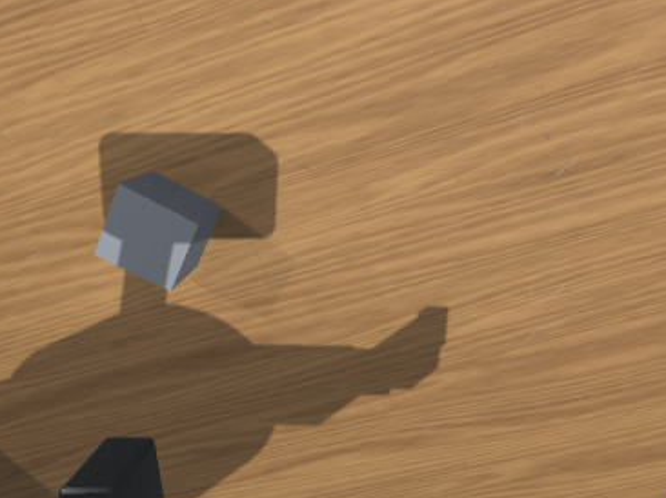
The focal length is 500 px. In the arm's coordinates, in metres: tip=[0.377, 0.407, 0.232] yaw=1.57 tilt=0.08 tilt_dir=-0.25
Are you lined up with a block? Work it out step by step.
Block: pixel (157, 229)
Where the gripper would land: (398, 251)
Error right in the picture ≈ -0.097 m
Error up in the picture ≈ 0.018 m
Picture right, in the arm's axes = (cos(yaw), sin(yaw)) = (cos(1.57), sin(1.57)) = (0.001, 1.000)
Picture up, in the arm's axes = (-sin(yaw), cos(yaw)) = (-1.000, 0.001)
Move = error right × picture right + error up × picture up = -0.097 × (0.001, 1.000) + 0.018 × (-1.000, 0.001) = (-0.018, -0.097) m
Goal = tip + move = (0.377, 0.407) + (-0.018, -0.097) = (0.359, 0.310) m
Distance to move = √((-0.018)² + (-0.097)²) = 0.099 m
Lined up (within 0.02 m)? 0.099 ≥ 0.02, so no
